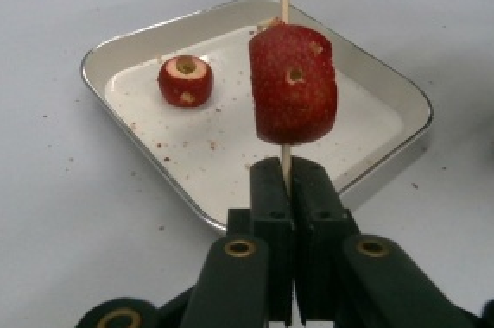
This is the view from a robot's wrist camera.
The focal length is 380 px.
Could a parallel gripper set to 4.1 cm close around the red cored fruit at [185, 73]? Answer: Yes.
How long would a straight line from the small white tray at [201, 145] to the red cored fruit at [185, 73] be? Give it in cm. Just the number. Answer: 4.3
